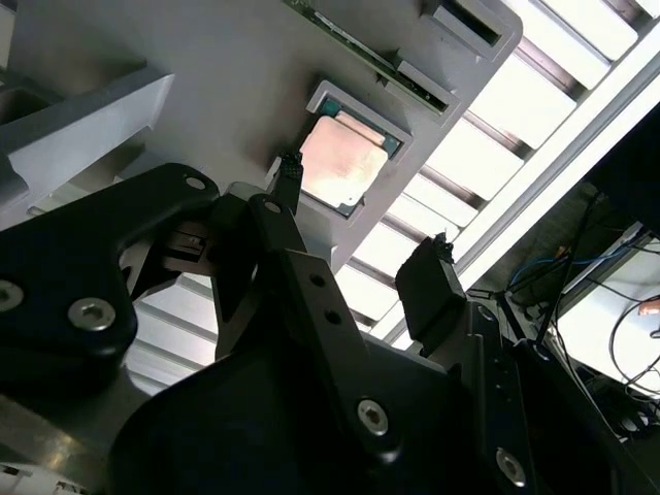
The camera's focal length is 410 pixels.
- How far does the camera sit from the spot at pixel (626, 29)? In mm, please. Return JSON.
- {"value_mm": 202}
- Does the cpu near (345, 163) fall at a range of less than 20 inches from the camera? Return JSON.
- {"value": true}
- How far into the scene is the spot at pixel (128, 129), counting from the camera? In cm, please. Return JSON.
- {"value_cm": 19.7}
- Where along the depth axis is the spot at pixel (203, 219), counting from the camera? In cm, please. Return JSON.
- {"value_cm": 10.5}
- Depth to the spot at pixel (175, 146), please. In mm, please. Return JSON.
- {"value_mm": 233}
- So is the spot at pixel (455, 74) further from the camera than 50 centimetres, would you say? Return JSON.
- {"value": false}
